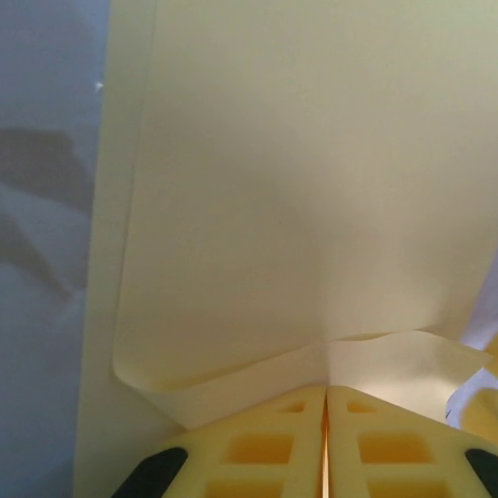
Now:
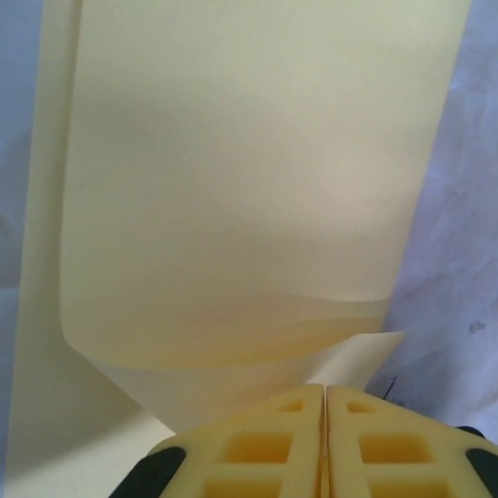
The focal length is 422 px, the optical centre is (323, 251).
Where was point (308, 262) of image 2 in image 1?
[403, 284]
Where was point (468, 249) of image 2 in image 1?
out of view
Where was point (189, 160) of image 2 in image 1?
[318, 155]
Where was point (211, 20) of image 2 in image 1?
out of view
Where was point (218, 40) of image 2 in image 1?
[376, 14]
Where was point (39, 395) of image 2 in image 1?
[106, 422]
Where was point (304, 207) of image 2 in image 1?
[413, 223]
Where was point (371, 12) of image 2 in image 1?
out of view
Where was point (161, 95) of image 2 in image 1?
[306, 72]
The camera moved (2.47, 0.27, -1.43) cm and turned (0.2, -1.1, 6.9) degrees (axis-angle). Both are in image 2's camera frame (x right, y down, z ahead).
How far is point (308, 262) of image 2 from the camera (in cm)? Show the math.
Match in image 1: (403, 284)
Lens distortion: small
Corrected for the turn = (403, 284) rotated by (-0.2, 1.1, -6.9) degrees = (415, 275)
Disparity in x = 415 − 308 = 107 px
Pixels from centre = 415 − 323 = 92 px
Depth = (focal length × move right − pixels from centre × move ahead) ÷ disparity = (422 × 2.47 − 92 × (-1.43)) ÷ 107 = (1042.34 − (-131.56)) ÷ 107 = 1173.9 ÷ 107 = 11.0 cm
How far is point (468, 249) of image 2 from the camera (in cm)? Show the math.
Match in image 1: out of view, so can't triangulate
Depth by eye ≈ 15.9 cm
